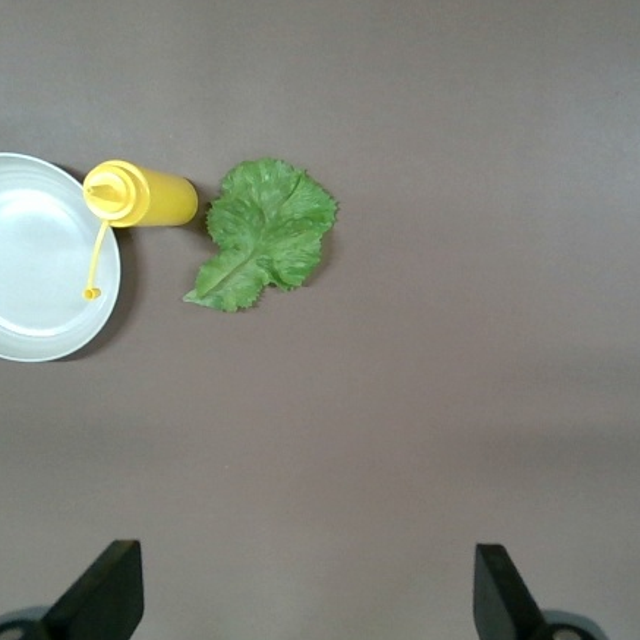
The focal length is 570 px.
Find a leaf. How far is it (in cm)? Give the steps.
Position in the image: (270, 216)
Endpoints: (246, 307), (286, 162)
Size in pixels = √((286 − 246)² + (307 − 162)²) = 150 px
Real size ≈ 14.1 cm
Distance from the camera = focal length × real size ÷ size in pixels = 570 × 14.1 ÷ 150 = 53.6 cm
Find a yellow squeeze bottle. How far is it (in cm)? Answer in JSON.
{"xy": [128, 194], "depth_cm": 39.8}
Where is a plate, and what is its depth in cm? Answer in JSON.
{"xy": [6, 227], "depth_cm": 55.0}
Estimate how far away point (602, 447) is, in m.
0.582
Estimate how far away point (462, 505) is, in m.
0.601
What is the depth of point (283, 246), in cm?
53.3
